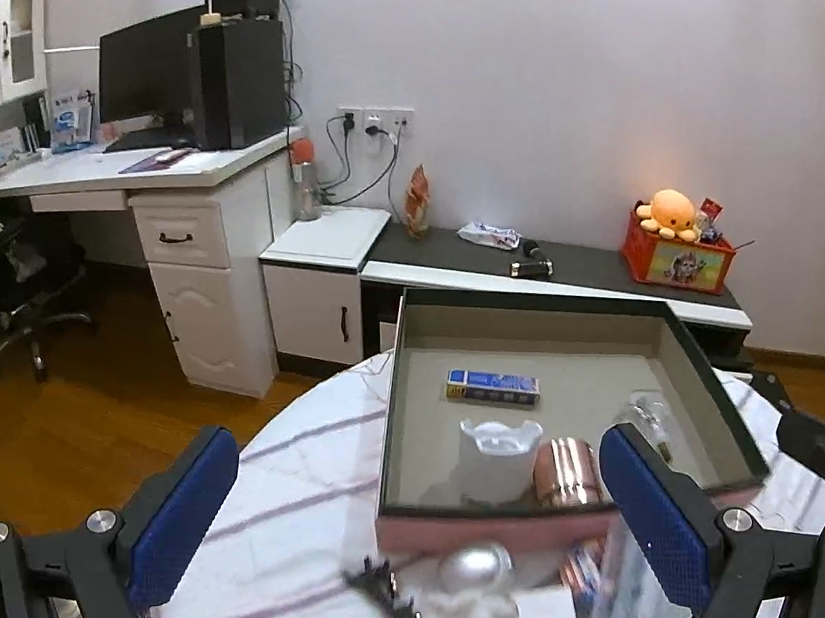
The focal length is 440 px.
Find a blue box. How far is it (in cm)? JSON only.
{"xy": [493, 386], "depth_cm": 36.3}
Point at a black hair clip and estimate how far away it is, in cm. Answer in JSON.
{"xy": [397, 615], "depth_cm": 20.8}
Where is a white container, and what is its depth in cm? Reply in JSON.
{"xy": [500, 459], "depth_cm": 26.0}
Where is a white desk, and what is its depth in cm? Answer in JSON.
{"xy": [199, 203], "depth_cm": 95.3}
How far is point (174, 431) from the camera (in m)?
1.16
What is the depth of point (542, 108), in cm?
120.4
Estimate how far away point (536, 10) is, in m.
1.05
